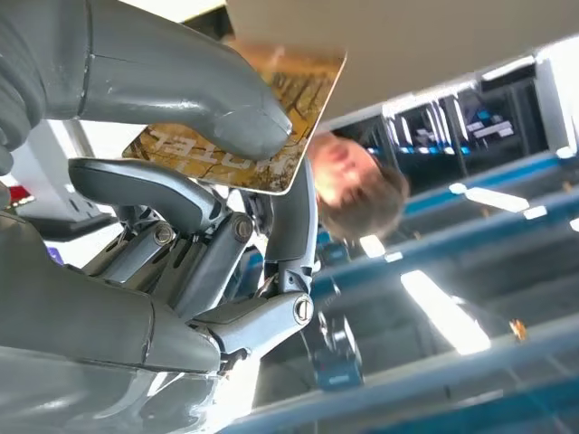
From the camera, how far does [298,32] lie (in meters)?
0.344

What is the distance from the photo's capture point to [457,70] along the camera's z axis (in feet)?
1.059

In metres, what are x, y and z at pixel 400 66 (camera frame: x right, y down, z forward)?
(0.092, -0.126, 0.329)

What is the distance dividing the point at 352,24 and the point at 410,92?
8.0 cm

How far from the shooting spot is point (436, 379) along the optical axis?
2.325 metres

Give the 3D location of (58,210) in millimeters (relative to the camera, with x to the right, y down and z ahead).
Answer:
(-766, -22, 1260)

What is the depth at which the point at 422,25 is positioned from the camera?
1.093ft

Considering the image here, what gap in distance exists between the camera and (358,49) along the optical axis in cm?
33.6

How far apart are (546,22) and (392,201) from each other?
0.474 m

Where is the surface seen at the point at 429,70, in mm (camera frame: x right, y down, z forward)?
(115, -121, 325)

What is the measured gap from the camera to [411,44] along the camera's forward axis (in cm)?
33.1

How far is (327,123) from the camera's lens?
0.331 meters

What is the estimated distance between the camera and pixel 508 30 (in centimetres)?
32.4

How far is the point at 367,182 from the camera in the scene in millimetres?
788
